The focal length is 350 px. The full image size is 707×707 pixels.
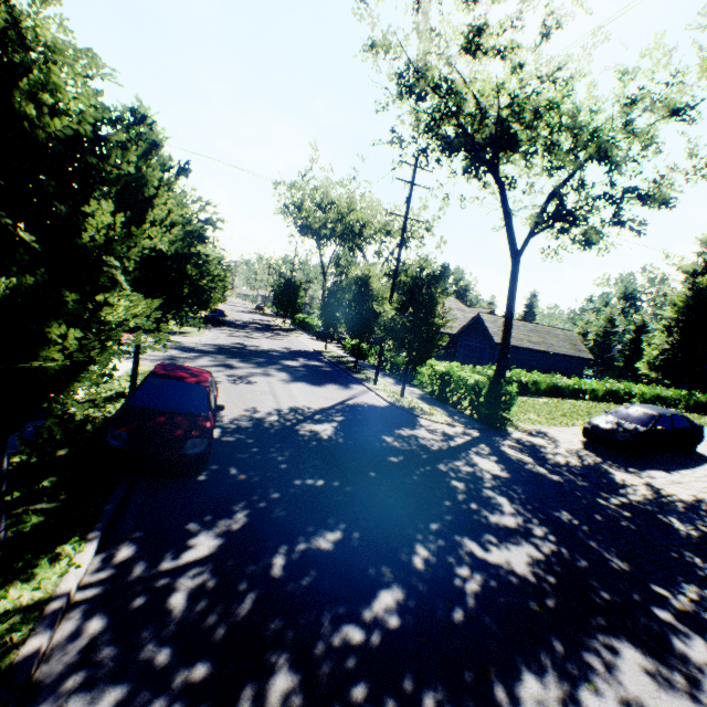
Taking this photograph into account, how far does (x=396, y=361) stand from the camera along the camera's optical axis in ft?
78.1

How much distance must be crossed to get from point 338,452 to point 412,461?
6.96 feet

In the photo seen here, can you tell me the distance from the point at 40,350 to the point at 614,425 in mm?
16699

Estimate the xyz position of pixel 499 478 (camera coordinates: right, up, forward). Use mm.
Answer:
(4057, -3475, 9797)

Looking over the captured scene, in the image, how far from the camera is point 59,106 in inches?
147

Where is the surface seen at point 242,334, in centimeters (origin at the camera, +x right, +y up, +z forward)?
(-1051, 183, 3347)

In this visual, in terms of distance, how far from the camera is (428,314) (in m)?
16.4

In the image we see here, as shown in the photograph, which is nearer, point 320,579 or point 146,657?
point 146,657

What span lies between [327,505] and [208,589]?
278 cm

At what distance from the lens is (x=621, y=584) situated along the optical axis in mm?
6109

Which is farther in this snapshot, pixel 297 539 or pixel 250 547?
pixel 297 539

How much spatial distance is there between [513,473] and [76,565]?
1007 cm

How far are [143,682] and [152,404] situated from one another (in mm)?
5027

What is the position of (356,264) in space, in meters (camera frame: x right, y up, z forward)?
(0.44, 14.24, 56.59)

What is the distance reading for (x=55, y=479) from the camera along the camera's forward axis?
20.1 feet

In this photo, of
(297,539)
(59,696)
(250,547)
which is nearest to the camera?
(59,696)

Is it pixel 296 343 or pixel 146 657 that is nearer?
pixel 146 657

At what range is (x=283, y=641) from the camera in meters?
4.07

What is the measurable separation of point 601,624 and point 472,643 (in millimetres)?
2233

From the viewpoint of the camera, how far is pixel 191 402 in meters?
7.86

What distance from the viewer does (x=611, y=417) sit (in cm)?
1428

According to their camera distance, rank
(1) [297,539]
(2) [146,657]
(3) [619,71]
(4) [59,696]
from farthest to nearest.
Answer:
(3) [619,71] > (1) [297,539] > (2) [146,657] > (4) [59,696]

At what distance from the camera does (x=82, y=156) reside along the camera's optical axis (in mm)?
4180
